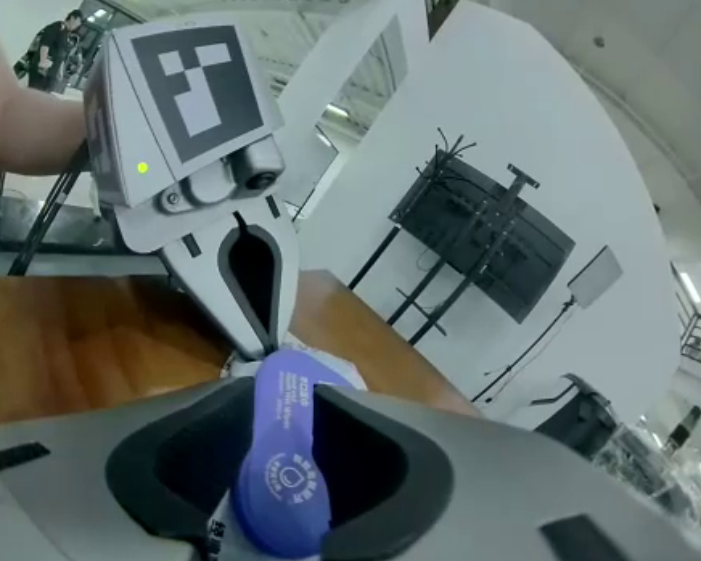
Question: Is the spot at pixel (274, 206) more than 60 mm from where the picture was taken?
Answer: yes

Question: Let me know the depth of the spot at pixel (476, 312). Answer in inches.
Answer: Approximately 77.4 in.

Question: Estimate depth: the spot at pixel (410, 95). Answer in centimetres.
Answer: The spot at pixel (410, 95) sits about 190.0 cm away.

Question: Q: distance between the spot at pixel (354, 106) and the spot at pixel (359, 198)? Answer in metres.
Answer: Roughly 2.434 m.

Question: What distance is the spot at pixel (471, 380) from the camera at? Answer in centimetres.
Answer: About 201.7 cm from the camera.

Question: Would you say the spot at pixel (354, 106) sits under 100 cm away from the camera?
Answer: no

